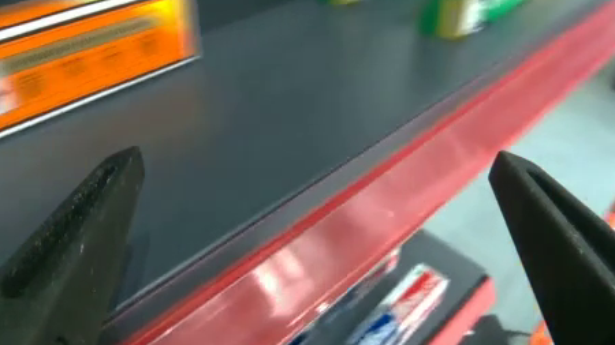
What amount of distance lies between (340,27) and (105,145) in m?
0.187

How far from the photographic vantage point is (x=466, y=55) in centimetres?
28.7

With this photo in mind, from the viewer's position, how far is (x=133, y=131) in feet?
0.754

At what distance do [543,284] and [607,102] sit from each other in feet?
6.855

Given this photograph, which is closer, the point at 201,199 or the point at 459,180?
the point at 201,199

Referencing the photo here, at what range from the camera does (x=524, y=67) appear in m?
0.289

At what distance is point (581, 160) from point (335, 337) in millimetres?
1363

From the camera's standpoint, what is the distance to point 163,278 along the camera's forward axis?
0.158 metres

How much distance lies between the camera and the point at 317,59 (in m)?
0.288

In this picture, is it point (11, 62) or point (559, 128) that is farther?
point (559, 128)

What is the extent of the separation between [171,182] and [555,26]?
0.279m

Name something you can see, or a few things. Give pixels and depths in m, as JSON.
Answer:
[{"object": "shelf", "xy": [295, 116], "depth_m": 0.236}]

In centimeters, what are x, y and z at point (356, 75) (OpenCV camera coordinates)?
(2.8, -5.7, 26.9)

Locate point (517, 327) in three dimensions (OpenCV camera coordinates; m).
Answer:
(0.548, 0.409, 1.184)

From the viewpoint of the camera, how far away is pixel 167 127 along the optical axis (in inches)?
9.11

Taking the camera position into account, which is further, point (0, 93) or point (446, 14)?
point (446, 14)

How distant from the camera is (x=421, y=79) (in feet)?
0.866

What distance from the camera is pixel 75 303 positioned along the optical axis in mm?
85
